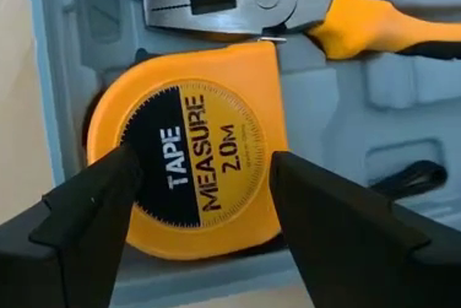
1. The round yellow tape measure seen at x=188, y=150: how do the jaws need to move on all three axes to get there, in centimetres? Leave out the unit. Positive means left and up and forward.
[+0.6, +0.6, -0.1]
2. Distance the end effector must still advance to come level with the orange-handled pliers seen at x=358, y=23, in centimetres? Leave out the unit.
2.4
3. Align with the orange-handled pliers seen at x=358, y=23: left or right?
right
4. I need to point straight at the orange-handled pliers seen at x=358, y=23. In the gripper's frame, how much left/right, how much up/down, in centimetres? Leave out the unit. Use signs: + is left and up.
[-4.6, +3.6]
